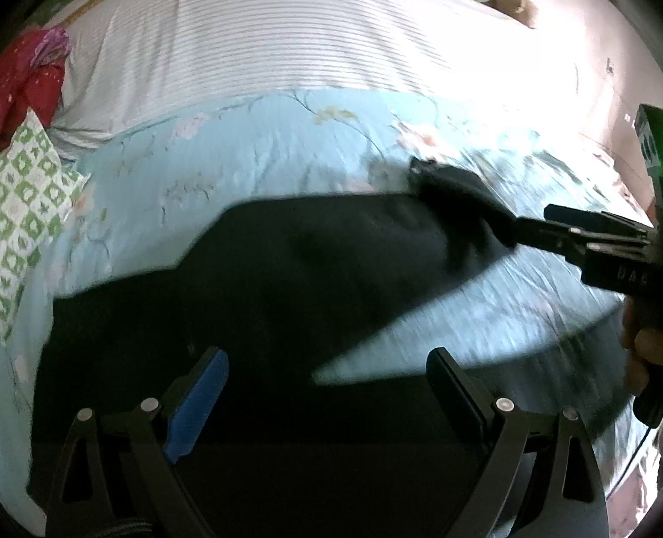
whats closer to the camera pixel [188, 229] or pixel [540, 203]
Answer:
Pixel [188, 229] is closest.
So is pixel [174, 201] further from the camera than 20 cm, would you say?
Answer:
Yes
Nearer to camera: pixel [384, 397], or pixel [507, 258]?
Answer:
That would be pixel [384, 397].
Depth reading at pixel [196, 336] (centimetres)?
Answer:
Roughly 17.6 cm from the viewpoint.
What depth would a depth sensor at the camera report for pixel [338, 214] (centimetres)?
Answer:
I'd estimate 25.3 cm.
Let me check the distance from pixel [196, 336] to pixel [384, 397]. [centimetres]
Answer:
The distance is about 14.4 cm.
